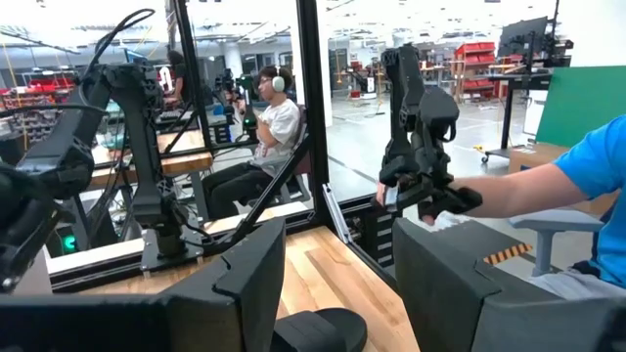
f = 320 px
Which of these is closer to the viewer: point (80, 184) or point (447, 230)?
Answer: point (80, 184)
Distance of point (553, 95) from the lens, in meters?
Answer: 3.28 m
Estimate the camera's range to point (262, 38). Report lengths in meters.
Answer: 4.70 m
Of point (346, 231) and point (477, 64), is the latter farther from the camera? (Y/N)
Answer: Y
What's the distance to point (236, 249) from the camera position, in meters?
Answer: 0.08 m
Distance of point (447, 230) relative to point (80, 184), in meters?
Answer: 2.48 m
